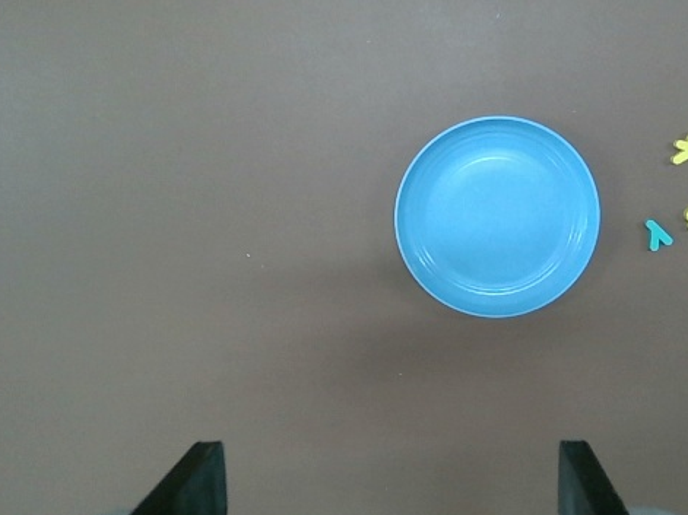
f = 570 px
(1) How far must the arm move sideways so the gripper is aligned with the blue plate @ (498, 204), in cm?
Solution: right 7.8 cm
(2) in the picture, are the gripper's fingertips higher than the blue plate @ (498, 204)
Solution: no
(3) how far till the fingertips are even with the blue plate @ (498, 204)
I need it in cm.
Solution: roughly 40.6 cm
